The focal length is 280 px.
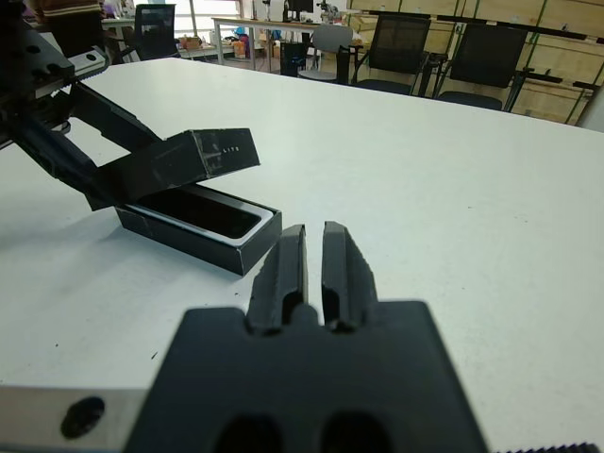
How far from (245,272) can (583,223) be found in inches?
11.34

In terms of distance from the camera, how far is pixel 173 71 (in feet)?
2.009

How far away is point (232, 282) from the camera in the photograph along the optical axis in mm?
168

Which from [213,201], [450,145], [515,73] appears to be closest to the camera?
[213,201]

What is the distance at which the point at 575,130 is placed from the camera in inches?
17.55

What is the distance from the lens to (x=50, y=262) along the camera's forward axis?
0.172 meters

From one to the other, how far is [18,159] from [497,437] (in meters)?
0.439

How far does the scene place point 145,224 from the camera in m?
0.187

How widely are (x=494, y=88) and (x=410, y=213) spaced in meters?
2.162

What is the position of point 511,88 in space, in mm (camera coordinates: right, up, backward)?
(1257, 972, -1745)

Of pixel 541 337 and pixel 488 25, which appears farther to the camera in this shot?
pixel 488 25

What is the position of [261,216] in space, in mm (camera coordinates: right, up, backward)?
(-33, 17, -187)

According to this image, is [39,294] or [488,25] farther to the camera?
[488,25]

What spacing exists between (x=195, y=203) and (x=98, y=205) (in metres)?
0.066

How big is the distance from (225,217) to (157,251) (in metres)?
0.050

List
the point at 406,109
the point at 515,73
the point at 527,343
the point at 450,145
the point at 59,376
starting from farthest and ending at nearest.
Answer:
the point at 515,73
the point at 406,109
the point at 450,145
the point at 527,343
the point at 59,376

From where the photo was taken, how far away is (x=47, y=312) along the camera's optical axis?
0.476 ft

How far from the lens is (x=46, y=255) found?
0.177 metres

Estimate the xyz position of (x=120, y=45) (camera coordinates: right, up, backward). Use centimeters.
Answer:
(-135.2, 138.7, -193.8)

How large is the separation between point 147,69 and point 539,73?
7.077ft

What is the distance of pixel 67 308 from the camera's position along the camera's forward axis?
0.487ft

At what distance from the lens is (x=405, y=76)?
208.6 cm

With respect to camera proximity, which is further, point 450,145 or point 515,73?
point 515,73
